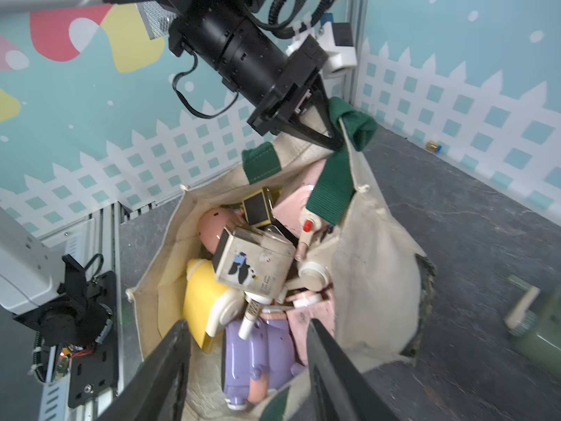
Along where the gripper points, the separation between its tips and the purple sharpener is 9 centimetres.
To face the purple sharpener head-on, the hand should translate 1 centimetre right and 15 centimetres down.
